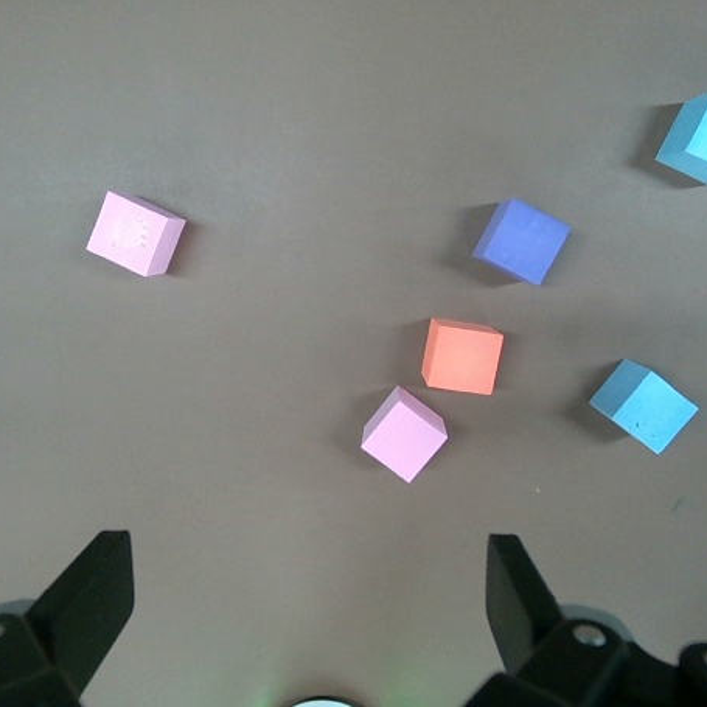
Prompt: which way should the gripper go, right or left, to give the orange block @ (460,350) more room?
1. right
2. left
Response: 2.

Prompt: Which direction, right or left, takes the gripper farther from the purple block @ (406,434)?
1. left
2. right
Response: 1.

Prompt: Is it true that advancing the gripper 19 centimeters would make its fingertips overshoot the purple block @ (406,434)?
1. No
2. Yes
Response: 1.

